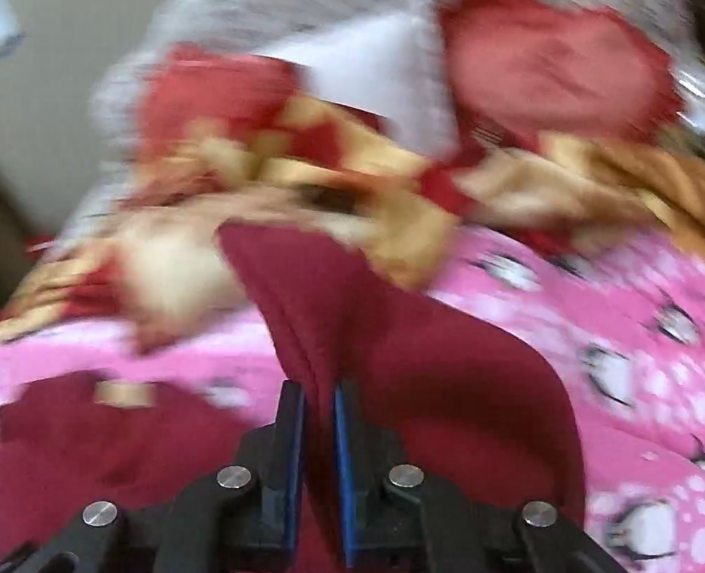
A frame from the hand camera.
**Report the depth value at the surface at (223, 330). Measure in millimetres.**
336 mm.

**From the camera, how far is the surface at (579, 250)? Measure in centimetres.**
36.2 cm.

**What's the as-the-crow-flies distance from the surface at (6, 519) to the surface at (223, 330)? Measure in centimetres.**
28.8 cm.

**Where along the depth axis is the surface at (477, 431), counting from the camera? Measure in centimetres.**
15.2 cm.

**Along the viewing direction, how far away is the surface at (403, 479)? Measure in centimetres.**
7.6 cm.

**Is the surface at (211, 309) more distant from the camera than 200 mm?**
Yes.

